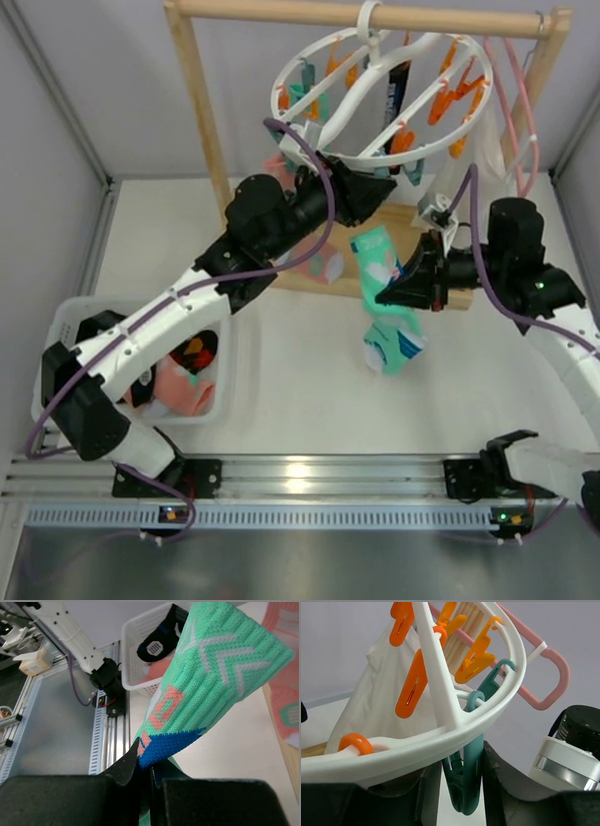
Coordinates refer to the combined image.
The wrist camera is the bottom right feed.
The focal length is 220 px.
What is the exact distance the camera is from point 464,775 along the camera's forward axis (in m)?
0.125

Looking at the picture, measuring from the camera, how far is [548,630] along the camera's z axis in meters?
0.580

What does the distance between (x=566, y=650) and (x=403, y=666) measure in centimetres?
43.6

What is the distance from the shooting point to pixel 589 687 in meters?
0.563

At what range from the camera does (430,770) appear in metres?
0.100

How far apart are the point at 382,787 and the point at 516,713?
0.642m

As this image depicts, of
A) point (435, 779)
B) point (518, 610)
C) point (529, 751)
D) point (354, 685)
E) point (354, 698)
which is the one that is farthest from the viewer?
point (354, 685)

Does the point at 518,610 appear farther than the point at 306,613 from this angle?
Yes

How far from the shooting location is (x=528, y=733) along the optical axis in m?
0.674

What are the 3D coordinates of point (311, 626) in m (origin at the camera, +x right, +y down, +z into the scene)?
(-0.323, -0.203, 0.526)

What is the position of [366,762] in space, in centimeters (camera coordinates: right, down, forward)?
(-2.6, 1.5, 7.0)

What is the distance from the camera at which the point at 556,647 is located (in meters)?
0.580

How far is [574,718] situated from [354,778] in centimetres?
22.3

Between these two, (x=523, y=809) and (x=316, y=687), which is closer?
(x=523, y=809)

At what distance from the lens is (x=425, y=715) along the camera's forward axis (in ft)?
1.291

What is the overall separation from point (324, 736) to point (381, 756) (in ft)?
1.952

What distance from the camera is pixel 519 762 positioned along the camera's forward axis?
0.717 metres
